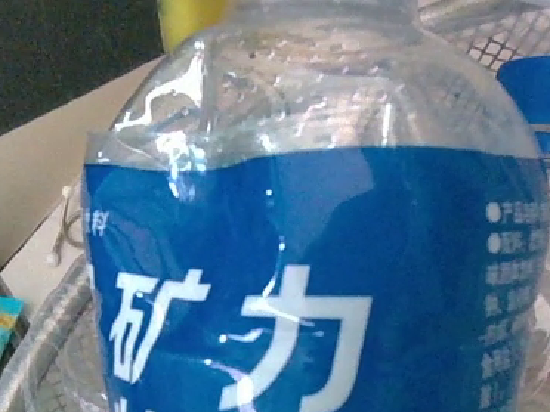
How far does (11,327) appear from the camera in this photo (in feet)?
1.81

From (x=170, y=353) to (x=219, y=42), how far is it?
34mm

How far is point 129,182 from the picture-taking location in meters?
0.06

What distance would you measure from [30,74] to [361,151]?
0.05 meters

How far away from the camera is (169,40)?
83mm

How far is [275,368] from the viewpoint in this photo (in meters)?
0.05

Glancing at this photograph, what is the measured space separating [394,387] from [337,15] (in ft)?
0.13

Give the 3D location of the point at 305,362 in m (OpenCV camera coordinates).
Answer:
(0.003, 0.013, 0.048)

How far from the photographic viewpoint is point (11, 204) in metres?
0.66

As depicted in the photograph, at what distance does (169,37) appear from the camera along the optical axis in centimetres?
8.3

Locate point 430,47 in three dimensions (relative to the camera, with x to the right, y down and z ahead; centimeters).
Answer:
(1.7, -1.7, 6.5)

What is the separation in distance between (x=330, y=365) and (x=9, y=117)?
0.06 metres

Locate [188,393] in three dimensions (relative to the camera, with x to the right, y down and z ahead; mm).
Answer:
(-8, 17, 51)

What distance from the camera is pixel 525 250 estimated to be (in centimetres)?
5.9

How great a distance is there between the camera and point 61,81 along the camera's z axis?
3.08 inches

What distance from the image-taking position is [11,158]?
2.097ft

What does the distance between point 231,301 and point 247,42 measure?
0.03m
